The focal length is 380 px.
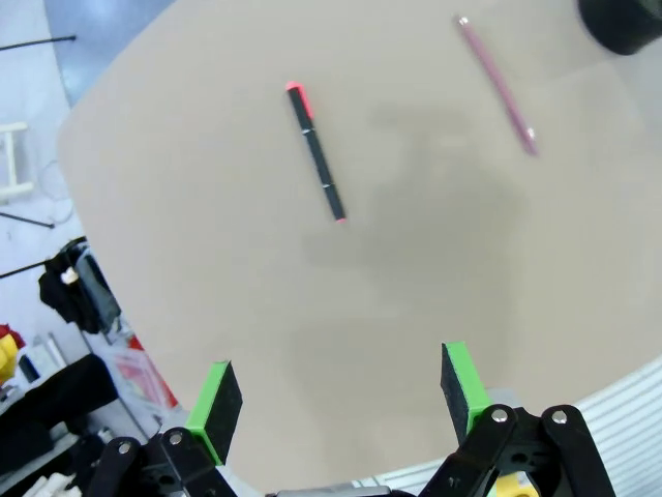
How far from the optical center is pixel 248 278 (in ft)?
1.262

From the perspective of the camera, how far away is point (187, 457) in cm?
8.8

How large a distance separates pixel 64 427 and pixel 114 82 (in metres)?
1.239

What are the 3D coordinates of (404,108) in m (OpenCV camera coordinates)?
(0.063, -0.132, 0.311)

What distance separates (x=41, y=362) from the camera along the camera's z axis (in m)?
2.009

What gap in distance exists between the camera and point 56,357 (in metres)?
1.948

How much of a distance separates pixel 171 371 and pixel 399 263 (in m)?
0.326

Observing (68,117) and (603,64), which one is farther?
(68,117)

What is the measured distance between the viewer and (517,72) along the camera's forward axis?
278 mm

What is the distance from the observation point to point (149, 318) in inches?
17.14

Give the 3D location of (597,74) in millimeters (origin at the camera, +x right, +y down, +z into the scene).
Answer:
(244, -169, 256)

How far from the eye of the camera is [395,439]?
1.274ft

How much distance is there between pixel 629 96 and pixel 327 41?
0.295 metres

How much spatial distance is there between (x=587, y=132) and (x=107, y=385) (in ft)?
5.423

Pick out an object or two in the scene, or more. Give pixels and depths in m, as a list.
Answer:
- red-and-black pen [316,152]: 0.328 m
- slim dark-red pen [497,87]: 0.286 m

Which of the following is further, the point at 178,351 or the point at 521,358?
the point at 178,351

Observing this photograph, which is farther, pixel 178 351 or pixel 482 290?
pixel 178 351

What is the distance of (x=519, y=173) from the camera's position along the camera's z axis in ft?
0.978
